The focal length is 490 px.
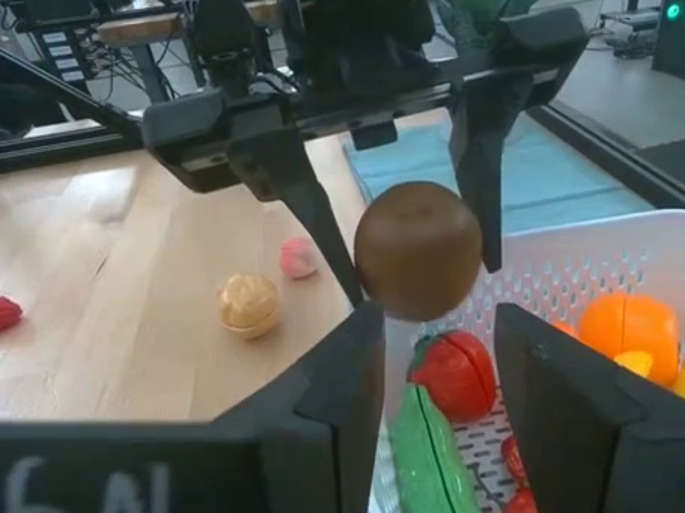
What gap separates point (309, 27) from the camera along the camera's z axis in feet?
0.640

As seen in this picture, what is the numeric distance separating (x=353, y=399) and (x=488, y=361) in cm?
20.0

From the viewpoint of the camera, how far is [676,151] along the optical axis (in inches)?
82.51

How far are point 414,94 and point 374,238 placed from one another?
0.230 feet

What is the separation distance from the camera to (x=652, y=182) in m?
0.402

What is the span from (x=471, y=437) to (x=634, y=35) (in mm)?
3868

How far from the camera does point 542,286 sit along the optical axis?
26.2 cm

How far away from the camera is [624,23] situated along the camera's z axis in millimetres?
3254

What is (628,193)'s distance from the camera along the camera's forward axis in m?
0.419

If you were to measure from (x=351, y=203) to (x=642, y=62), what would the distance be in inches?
139.95

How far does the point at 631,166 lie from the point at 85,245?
52.2cm

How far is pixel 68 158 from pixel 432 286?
0.671 metres

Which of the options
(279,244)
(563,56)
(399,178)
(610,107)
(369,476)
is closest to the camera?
(369,476)

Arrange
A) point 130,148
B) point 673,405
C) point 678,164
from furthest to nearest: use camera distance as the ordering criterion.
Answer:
point 678,164
point 130,148
point 673,405

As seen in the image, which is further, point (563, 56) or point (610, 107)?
point (610, 107)

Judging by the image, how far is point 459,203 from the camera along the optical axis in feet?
0.594

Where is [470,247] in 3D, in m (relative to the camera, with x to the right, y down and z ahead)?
(0.048, -0.003, 0.179)

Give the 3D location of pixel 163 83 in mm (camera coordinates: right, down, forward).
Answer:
(-668, -653, 1917)

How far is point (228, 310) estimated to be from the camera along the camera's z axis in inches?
13.08

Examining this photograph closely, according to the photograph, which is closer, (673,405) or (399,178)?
(673,405)

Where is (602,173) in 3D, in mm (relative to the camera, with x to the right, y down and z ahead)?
(254, -81, 453)

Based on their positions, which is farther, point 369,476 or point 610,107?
point 610,107

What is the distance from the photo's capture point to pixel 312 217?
0.202m
